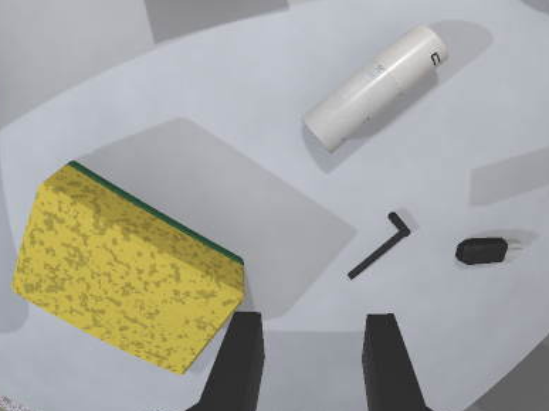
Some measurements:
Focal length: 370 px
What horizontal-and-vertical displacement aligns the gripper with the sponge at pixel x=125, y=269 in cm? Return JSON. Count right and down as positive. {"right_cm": -8.3, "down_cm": -1.3}
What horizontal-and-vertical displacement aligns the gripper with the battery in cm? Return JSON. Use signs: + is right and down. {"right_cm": 2.4, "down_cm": -8.6}
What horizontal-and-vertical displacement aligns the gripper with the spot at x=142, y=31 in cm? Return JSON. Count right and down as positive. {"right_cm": -7.5, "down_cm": -11.4}
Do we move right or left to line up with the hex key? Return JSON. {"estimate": "right"}
